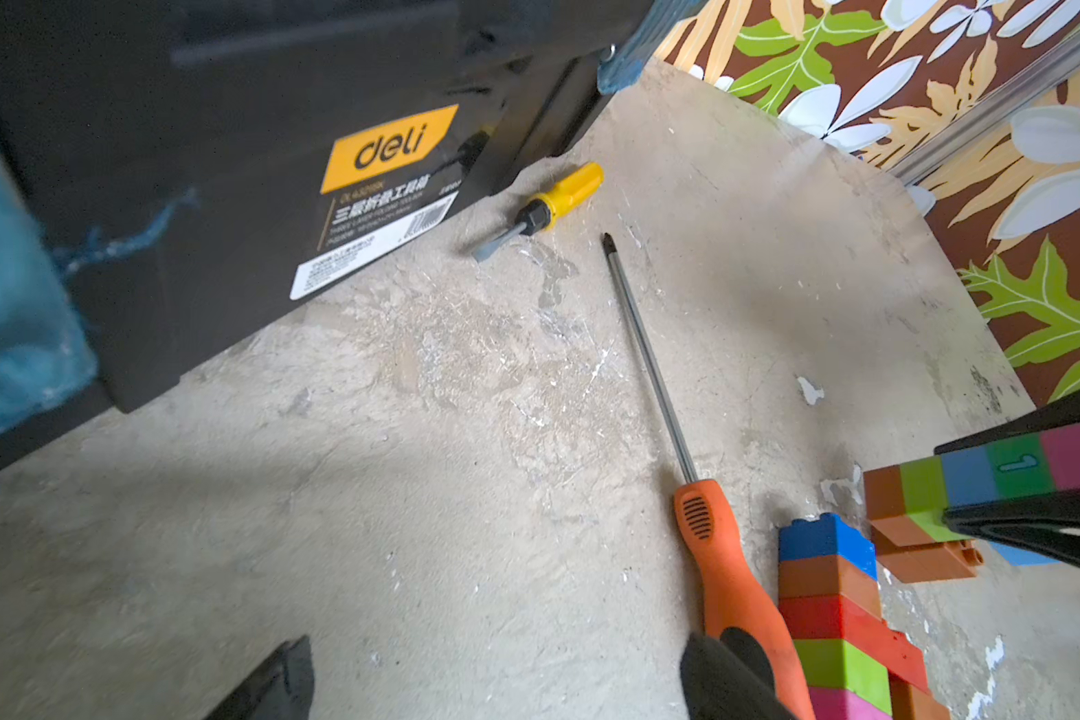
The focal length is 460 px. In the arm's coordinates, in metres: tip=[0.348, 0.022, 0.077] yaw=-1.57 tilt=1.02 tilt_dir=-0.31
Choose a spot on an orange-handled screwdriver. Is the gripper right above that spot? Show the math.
Orange-handled screwdriver: at (728, 564)
Going straight down, the gripper lands at: (411, 663)
Error right in the image ≈ 0.135 m
Error up in the image ≈ 0.035 m
Image right, in the arm's axes = (cos(yaw), sin(yaw)) = (cos(-1.57), sin(-1.57)) = (0.001, -1.000)
Image up, in the arm's axes = (-sin(yaw), cos(yaw)) = (1.000, 0.001)
Move = error right · image right + error up · image up = 0.135 · (0.001, -1.000) + 0.035 · (1.000, 0.001) = (0.035, -0.135) m
Goal = tip + move = (0.348, 0.022) + (0.035, -0.135) = (0.383, -0.113) m
Distance to move = √(0.035² + (-0.135)²) = 0.139 m
Lined up (within 0.02 m)? 0.139 ≥ 0.02, so no
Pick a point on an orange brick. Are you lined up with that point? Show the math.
Orange brick: at (912, 556)
Going straight down, the gripper lands at: (411, 663)
Error right in the image ≈ 0.305 m
Error up in the image ≈ 0.051 m
Image right, in the arm's axes = (cos(yaw), sin(yaw)) = (cos(-1.57), sin(-1.57)) = (0.001, -1.000)
Image up, in the arm's axes = (-sin(yaw), cos(yaw)) = (1.000, 0.001)
Move = error right · image right + error up · image up = 0.305 · (0.001, -1.000) + 0.051 · (1.000, 0.001) = (0.051, -0.305) m
Goal = tip + move = (0.348, 0.022) + (0.051, -0.305) = (0.399, -0.283) m
Distance to move = √(0.051² + (-0.305)²) = 0.309 m
Lined up (within 0.02 m)? 0.309 ≥ 0.02, so no
